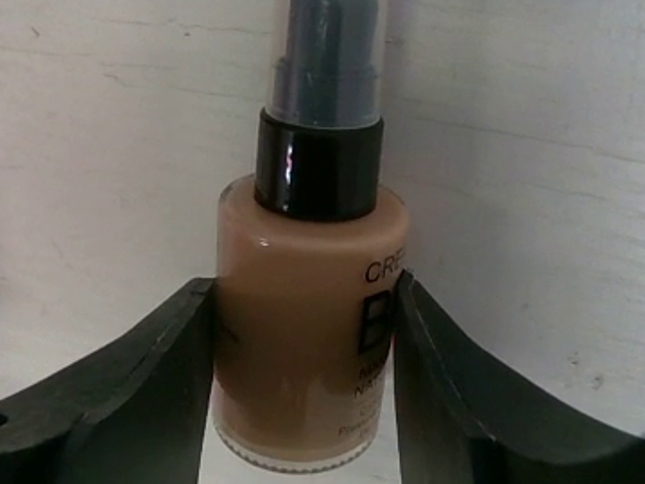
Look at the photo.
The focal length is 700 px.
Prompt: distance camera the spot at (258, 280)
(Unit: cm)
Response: 12.3 cm

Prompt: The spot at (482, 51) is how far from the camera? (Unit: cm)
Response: 13.0 cm

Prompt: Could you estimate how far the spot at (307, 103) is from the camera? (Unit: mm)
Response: 115 mm

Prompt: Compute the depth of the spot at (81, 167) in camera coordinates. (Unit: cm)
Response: 16.9 cm

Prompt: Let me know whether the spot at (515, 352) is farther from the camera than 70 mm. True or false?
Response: True

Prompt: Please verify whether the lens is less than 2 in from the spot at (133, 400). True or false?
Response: False

